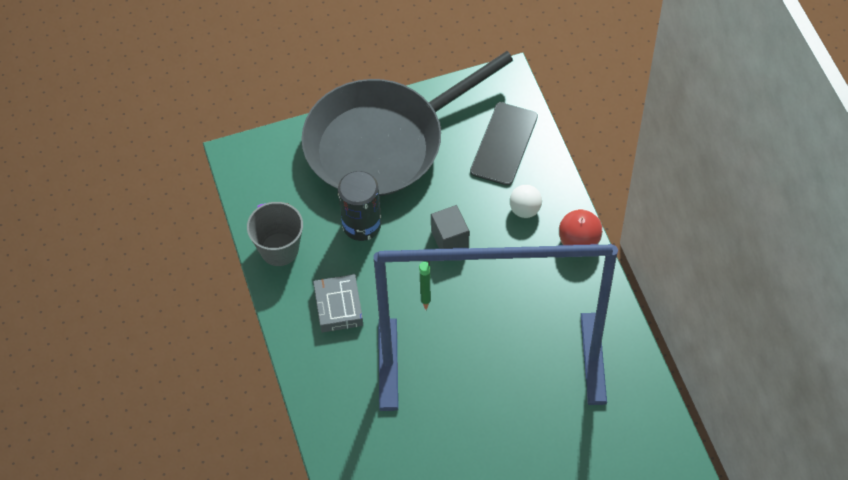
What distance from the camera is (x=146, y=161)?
3.746 m

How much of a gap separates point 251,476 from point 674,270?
994mm

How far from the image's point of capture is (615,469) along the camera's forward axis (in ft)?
7.933

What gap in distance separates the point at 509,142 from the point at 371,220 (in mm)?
304

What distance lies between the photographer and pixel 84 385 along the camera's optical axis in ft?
11.315

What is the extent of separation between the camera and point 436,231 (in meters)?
2.593

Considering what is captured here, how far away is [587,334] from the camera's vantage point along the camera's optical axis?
252.3 cm

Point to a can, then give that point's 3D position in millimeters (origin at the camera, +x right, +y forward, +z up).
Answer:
(359,205), at (-104, 2532, 56)

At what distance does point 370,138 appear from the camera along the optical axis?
273.4cm

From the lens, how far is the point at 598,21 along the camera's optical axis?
3.935m

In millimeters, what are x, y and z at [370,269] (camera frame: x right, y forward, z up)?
(-89, 2605, -49)

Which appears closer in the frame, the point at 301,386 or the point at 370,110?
the point at 301,386

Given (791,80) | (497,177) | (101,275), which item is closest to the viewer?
(791,80)

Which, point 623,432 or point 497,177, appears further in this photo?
point 497,177

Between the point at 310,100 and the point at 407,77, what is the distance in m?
0.246

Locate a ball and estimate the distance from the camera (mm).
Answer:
(525, 201), 2607 mm

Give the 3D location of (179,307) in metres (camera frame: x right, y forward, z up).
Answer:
(-0.553, 3.543, -0.153)

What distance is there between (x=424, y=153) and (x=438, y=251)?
537mm

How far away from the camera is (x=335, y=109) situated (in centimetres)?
275.1
